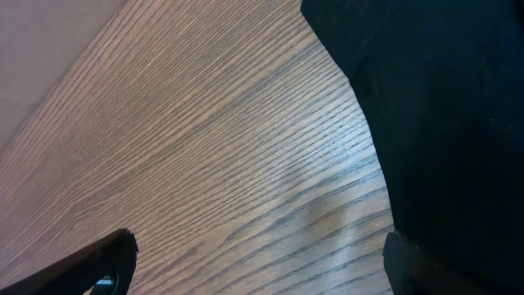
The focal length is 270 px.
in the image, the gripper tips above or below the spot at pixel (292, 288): Above
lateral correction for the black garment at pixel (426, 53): Right by 91mm
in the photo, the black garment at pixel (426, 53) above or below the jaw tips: Above
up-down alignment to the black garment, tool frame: Up by 57mm
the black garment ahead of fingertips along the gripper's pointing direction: 81mm
